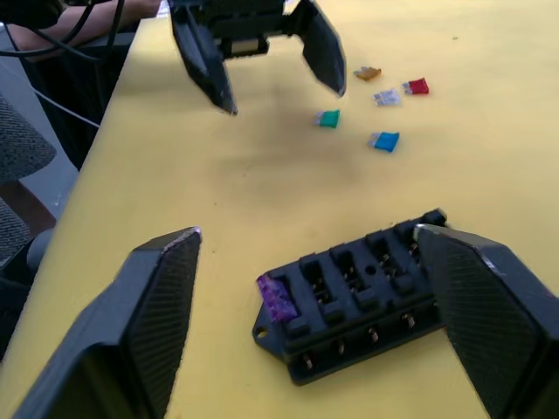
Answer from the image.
Can you tell me which is farther away, the purple fuse at (278, 305) or the green fuse at (327, 118)?
A) the purple fuse
B) the green fuse

B

How wide must the gripper open to fit around the purple fuse at (278, 305)?

1.1 cm.

From the camera, how far is the red fuse at (416, 86)?
A) 92.5 cm
B) 29.3 cm
C) 52.1 cm

B

